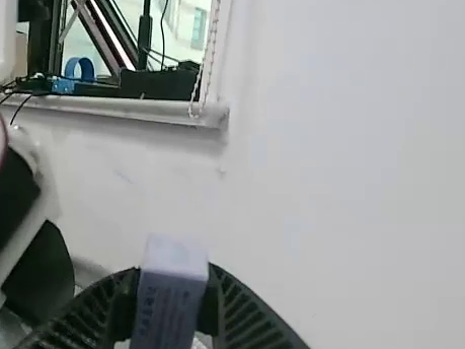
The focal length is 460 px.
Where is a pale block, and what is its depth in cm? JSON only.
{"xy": [161, 326], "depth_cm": 12.1}
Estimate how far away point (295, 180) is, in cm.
53.3
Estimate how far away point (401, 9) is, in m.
0.446
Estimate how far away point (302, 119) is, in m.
0.529
